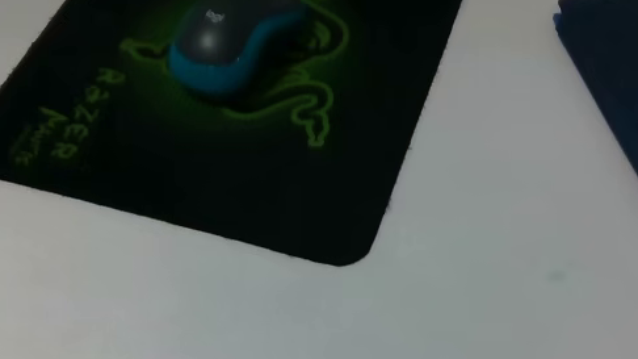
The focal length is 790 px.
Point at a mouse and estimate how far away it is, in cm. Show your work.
Pixel: (225, 37)
Endpoints: (197, 3), (260, 60)
Apparent size = √((260 - 197)² + (60 - 3)²) = 85 px
True size ≈ 4.9 cm
Distance = focal length · true size / apparent size = 790 · 4.9 / 85 = 45.5 cm
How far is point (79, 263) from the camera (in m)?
0.42
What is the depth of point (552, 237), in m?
0.41
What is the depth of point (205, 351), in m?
0.39
